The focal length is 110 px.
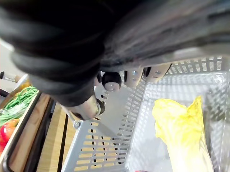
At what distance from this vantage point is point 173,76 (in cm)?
30.7

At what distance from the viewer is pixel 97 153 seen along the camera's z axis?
0.220 m

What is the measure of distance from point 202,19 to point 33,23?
64 millimetres

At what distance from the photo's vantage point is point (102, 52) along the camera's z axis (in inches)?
2.53

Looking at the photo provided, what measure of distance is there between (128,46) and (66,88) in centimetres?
4.4

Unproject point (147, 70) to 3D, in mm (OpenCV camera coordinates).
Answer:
(31, -17, 94)

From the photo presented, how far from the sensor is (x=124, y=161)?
28.1cm

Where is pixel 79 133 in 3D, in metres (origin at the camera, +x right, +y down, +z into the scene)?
(-0.056, 0.075, 0.187)

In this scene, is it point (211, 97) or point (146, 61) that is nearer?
point (146, 61)

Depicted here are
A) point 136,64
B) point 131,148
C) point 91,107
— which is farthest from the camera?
point 131,148

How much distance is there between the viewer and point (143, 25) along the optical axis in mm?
48

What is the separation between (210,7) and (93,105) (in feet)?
0.291

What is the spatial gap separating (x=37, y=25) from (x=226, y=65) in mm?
325

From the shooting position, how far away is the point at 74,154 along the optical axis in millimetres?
182

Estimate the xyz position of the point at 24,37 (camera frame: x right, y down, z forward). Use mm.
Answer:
(-35, -21, 43)

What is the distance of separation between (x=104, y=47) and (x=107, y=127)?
20.4 centimetres

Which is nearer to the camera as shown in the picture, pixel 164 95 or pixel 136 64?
pixel 136 64

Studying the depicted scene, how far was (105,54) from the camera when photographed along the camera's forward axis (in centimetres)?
7.1

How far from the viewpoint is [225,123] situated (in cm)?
19.5

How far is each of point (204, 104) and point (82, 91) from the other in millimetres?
278

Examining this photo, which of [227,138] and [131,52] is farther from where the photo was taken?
[227,138]

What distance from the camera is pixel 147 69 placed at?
0.304ft

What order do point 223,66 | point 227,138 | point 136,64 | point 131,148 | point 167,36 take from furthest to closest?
point 131,148, point 223,66, point 227,138, point 136,64, point 167,36
